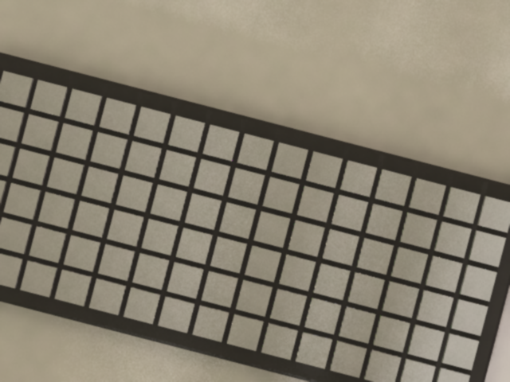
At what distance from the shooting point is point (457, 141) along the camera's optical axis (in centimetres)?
61.1

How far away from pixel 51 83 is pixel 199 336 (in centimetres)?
15.6

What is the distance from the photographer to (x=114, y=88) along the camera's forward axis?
1.958 ft

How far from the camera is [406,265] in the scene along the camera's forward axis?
1.948 ft

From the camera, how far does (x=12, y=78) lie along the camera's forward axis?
594 millimetres

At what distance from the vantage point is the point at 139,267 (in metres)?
0.594

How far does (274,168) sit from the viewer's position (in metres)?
0.594

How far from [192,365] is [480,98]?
216 millimetres

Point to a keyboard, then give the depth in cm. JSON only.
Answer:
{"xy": [244, 235], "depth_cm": 59.4}

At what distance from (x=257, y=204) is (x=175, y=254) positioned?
0.051 m

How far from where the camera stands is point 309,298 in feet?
1.958

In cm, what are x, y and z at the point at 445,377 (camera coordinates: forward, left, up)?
(59.4, -10.1, -10.0)

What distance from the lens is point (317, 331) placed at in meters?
0.597

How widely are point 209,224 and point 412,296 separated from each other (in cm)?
11.5

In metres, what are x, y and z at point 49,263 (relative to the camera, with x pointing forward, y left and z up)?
(0.597, 0.110, -0.039)
